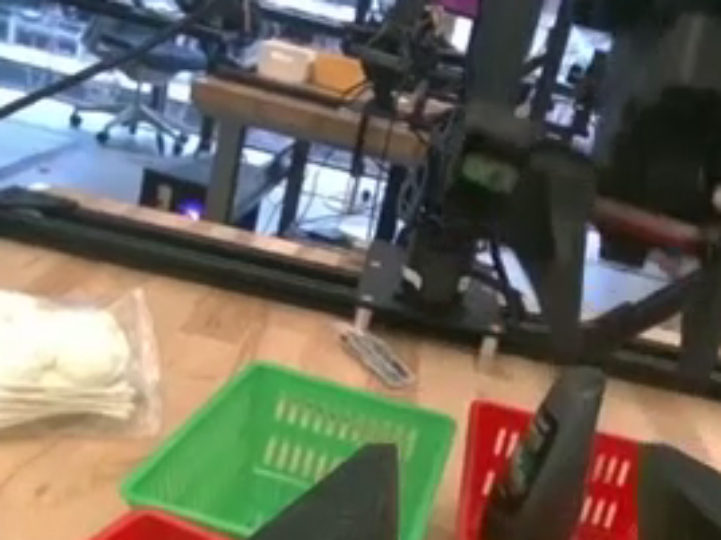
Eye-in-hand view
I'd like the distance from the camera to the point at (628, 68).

Roughly 0.415 meters.

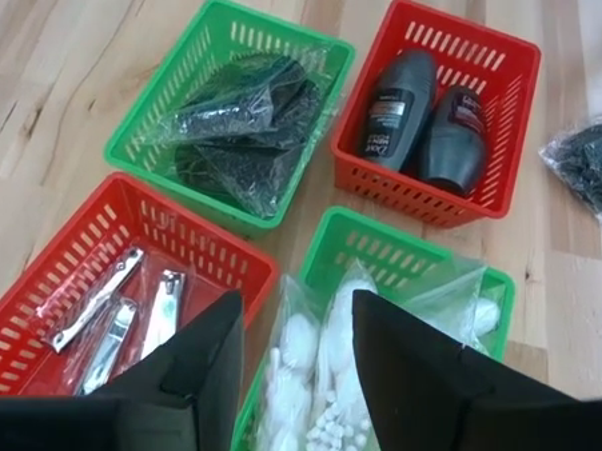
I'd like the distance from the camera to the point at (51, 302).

Roughly 0.236 meters.

